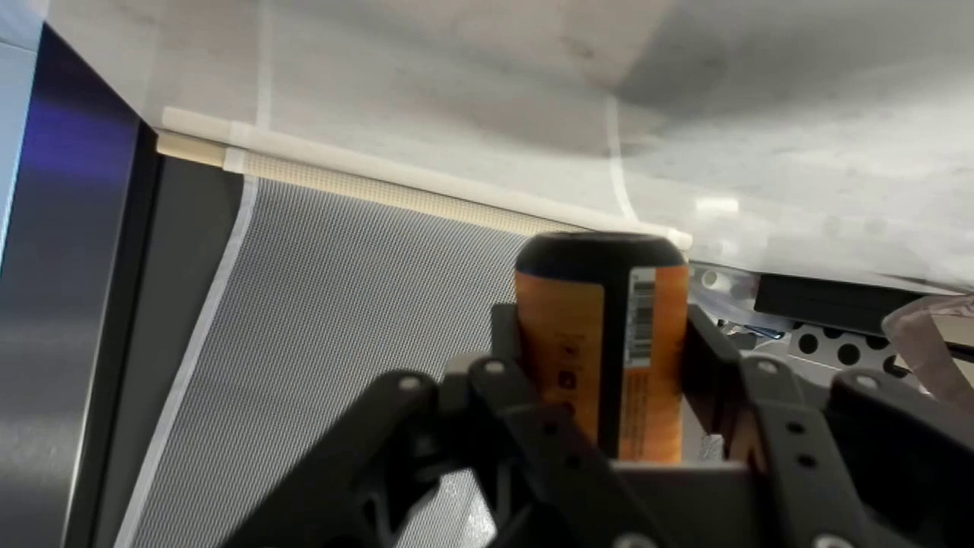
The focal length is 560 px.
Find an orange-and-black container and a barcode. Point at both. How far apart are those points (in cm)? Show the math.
Orange-and-black container: at (599, 280), depth ~ 13.7 cm
Barcode: at (644, 275), depth ~ 13.8 cm
Difference across the image ~ 1.1 cm
Depth difference = 13.8 - 13.7 = 0.1 cm
Total distance = sqrt(difference across the image**2 + depth difference**2) = sqrt(1.1**2 + 0.1**2) = 1.1 cm
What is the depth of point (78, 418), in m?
0.40
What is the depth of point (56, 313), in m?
0.39
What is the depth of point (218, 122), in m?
0.25
